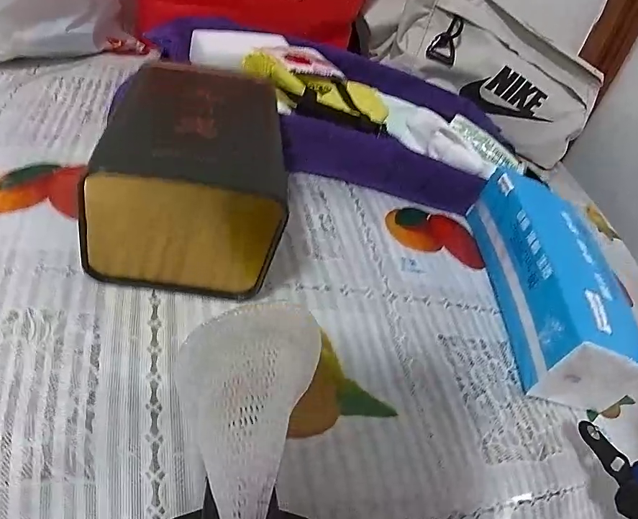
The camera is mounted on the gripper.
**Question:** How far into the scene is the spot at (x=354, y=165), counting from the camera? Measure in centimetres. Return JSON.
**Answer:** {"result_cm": 29.8}

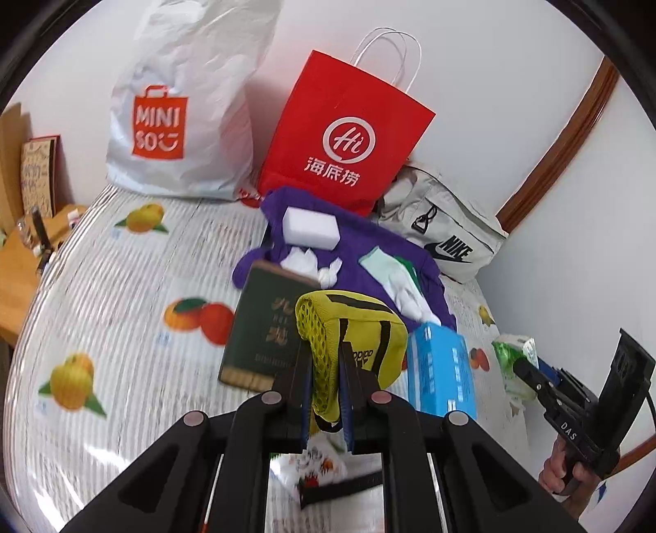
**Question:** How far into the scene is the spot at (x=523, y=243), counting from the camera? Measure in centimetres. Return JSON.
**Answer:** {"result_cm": 61.0}

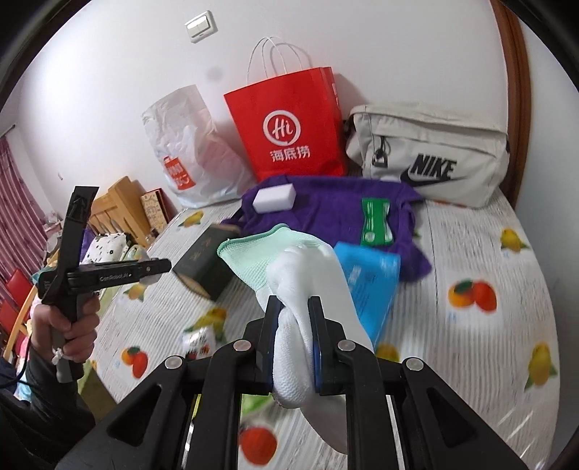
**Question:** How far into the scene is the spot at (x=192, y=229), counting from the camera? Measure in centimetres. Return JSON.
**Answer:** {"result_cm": 52.7}

